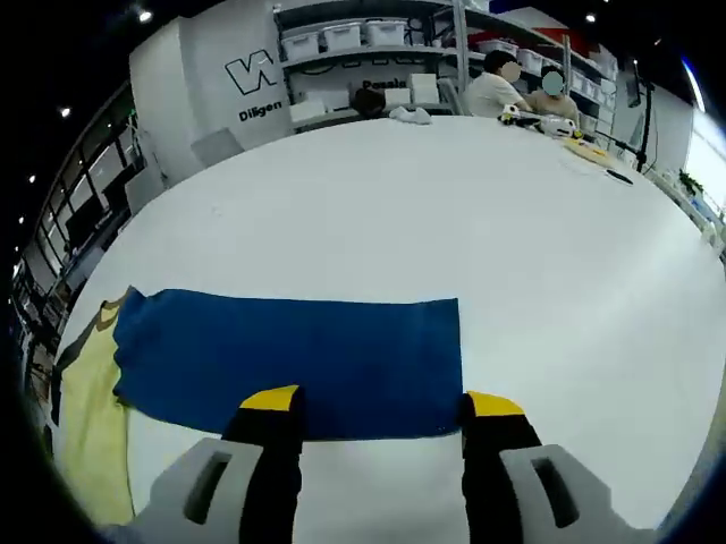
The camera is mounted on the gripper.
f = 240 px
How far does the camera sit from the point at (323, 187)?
320 millimetres

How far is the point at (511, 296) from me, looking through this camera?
158 millimetres

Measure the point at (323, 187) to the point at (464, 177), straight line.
204 millimetres

